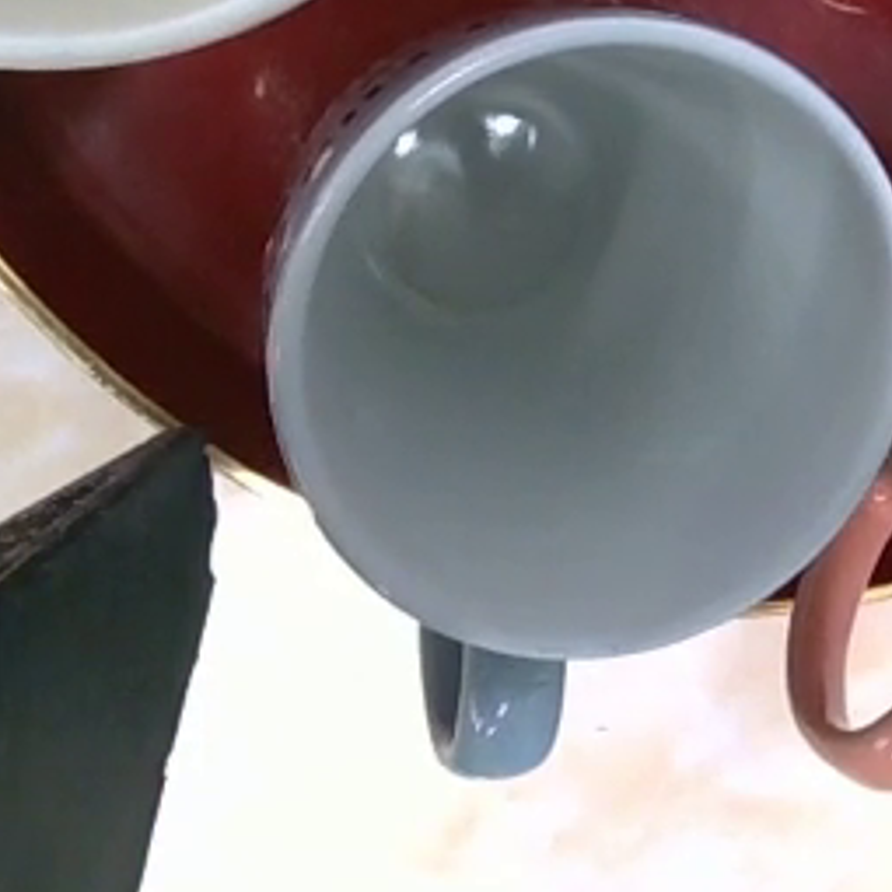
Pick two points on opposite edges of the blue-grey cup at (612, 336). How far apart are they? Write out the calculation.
Real size ≈ 6.5 cm
Opposite edges: (306, 498), (891, 190)
Size in the image = √((891 - 306)² + (498 - 190)²) = 661 px
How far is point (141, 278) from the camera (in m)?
0.206
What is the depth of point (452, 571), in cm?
14.1
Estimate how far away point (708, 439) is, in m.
0.164
